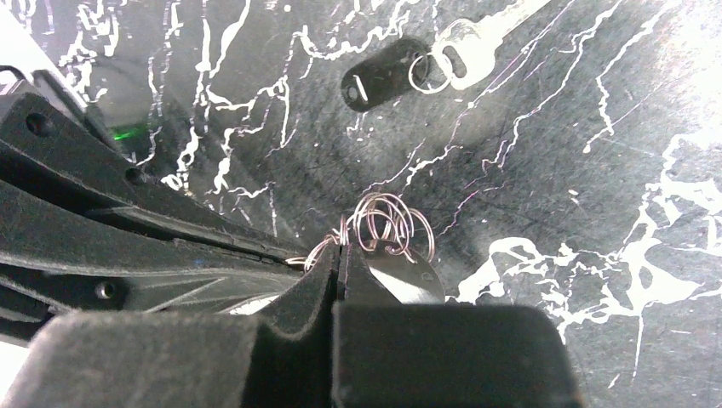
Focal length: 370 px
Query: camera to pixel x=318, y=75 distance pls
Give it in metres. Leave out the unit.
Result: 0.190
Query: how far pixel x=544, y=85 from pixel x=84, y=242
Give it in metres. Leave out the unit.
Result: 0.171
Query: From the camera, how far is pixel x=84, y=242 (metres)? Leave out the unit.
Result: 0.120
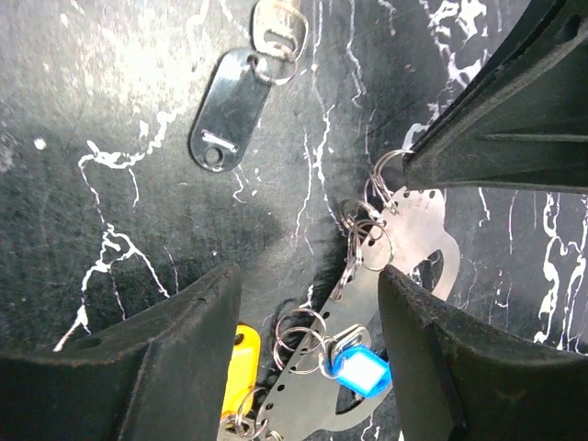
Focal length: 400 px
Query: camera to pixel x=333, y=35 distance pls
Give it in metres. Leave out the unit.
Result: 0.171
Query: how far pixel x=419, y=75 from pixel x=498, y=43
Give it in metres. Leave out the unit.
Result: 0.065
Query: From the camera, how far is pixel x=329, y=62 (metres)? Leave out the unit.
Result: 0.173
